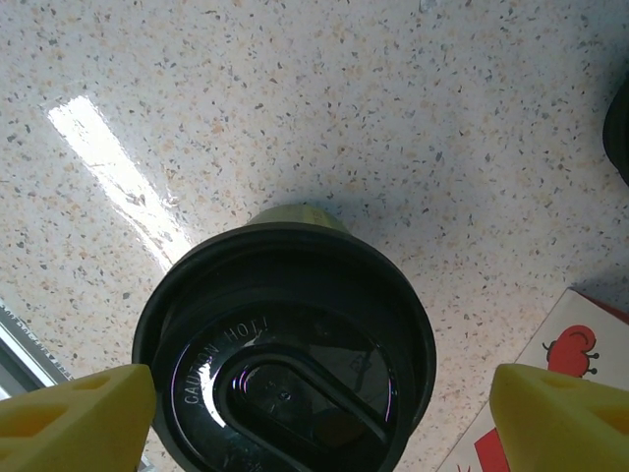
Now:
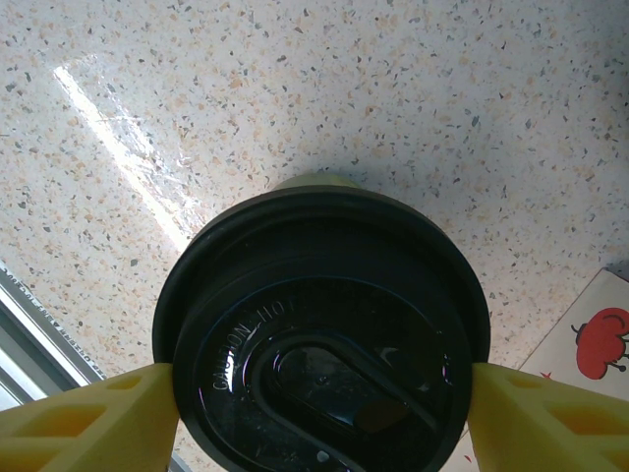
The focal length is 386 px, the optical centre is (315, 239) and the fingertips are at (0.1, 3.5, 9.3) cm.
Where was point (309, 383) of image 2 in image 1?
[272, 397]
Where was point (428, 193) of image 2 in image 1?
[399, 223]
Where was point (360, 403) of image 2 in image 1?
[319, 417]
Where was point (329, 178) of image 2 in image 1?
[303, 212]
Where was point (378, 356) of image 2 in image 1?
[332, 374]
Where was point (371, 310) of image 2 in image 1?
[323, 332]
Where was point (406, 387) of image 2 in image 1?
[358, 403]
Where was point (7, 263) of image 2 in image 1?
[5, 299]
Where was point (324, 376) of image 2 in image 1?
[286, 391]
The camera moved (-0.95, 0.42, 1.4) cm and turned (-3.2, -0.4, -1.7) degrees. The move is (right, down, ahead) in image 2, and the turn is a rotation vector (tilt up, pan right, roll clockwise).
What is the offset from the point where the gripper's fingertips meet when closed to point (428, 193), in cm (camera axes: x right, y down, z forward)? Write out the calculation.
In image 1: (399, 223)
Lens distortion: small
Corrected for the turn = (399, 223) rotated by (3.2, 0.4, 1.7) degrees = (403, 204)
Disparity in x = 403 − 428 = -25 px
Pixels from centre = 403 − 315 = 88 px
Depth = (focal length × move right − pixels from centre × move ahead) / disparity = (386 × (-0.95) − 88 × 1.4) / (-25) = (-366.7 − 123.2) / (-25) = -489.9 / (-25) = 19.6 cm
Right of the camera = (x − centre x) × depth / focal length = (428 − 315) × 19.6 / 386 = 5.7 cm
Down from the camera = (y − centre y) × depth / focal length = (193 − 239) × 19.6 / 386 = -2.3 cm
From the fingertips = (right, down, depth) − fingertips = (5.7, -2.3, 19.6) − (0.1, 3.5, 9.3) = (5.6, -5.8, 10.3) cm
Is that point where the fingertips would close? no
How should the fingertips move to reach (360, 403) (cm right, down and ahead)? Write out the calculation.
In image 1: (319, 417)
Lens distortion: small
Corrected for the turn = (319, 417) rotated by (3.2, 0.4, 1.7) degrees = (317, 392)
Disparity in x = 317 − 360 = -43 px
Pixels from centre = 317 − 315 = 2 px
Depth = (focal length × move right − pixels from centre × move ahead) / disparity = (386 × (-0.95) − 2 × 1.4) / (-43) = (-366.7 − 2.8) / (-43) = -369.5 / (-43) = 8.6 cm
Right of the camera = (x − centre x) × depth / focal length = (360 − 315) × 8.6 / 386 = 1.0 cm
Down from the camera = (y − centre y) × depth / focal length = (403 − 239) × 8.6 / 386 = 3.7 cm
From the fingertips = (right, down, depth) − fingertips = (1.0, 3.7, 8.6) − (0.1, 3.5, 9.3) = (0.9, 0.2, -0.7) cm
Is that point where the fingertips would close? yes
